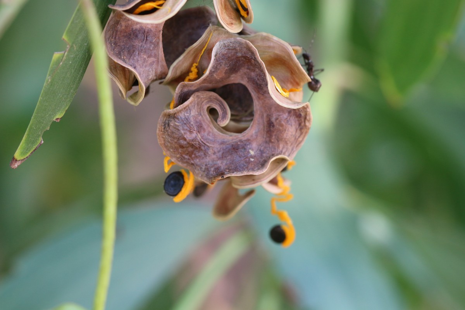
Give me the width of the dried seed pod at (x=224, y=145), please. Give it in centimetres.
approximately 2.5 centimetres
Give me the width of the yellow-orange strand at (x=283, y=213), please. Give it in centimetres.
approximately 0.3 centimetres
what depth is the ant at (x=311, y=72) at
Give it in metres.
approximately 0.129 metres
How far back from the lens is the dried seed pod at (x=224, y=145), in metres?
approximately 0.106 metres
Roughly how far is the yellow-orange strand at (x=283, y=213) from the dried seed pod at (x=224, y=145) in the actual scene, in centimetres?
approximately 2.1 centimetres
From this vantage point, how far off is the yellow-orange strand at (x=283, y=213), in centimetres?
approximately 11.9 centimetres
